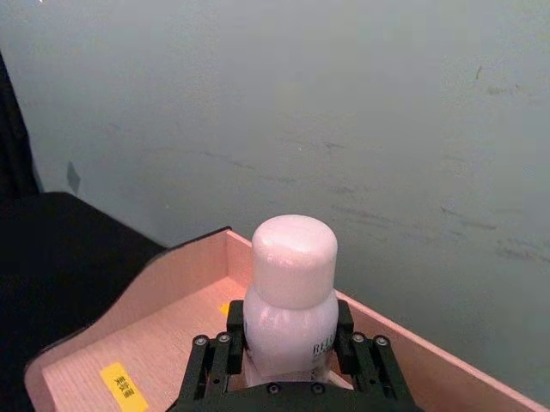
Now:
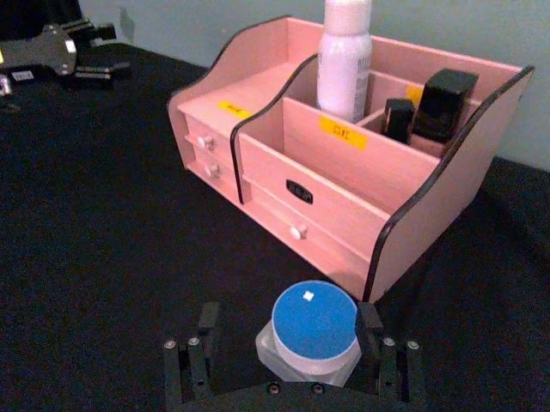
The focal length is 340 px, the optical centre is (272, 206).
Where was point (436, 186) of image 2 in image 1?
out of view
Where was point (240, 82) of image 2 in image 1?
[154, 317]
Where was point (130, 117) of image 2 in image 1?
[22, 317]
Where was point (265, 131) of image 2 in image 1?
out of view
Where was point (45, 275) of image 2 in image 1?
out of view
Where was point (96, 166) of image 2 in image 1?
out of view
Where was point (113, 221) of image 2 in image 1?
out of view
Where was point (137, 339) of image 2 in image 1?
out of view
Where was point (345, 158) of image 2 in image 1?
out of view
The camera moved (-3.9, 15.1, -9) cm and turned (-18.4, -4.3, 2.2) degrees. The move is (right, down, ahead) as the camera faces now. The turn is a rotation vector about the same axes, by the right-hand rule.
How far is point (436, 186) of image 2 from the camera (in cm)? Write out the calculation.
Match in image 1: out of view, so can't triangulate
Depth ≈ 23.0 cm
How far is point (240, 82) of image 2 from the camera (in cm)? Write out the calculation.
Match in image 1: (154, 317)
Lens distortion: small
With the camera's turn undone = (154, 317) rotated by (18.4, 4.3, -2.2) degrees = (189, 207)
Disparity in y = 207 - 82 = 125 px
Pixels from centre = 207 - 206 = 1 px
Depth = (focal length × move down - pixels from centre × move ahead) / disparity = (340 × 15.1 - 1 × (-9)) / 125 = (5134 - (-9)) / 125 = 5143 / 125 = 41.1 cm
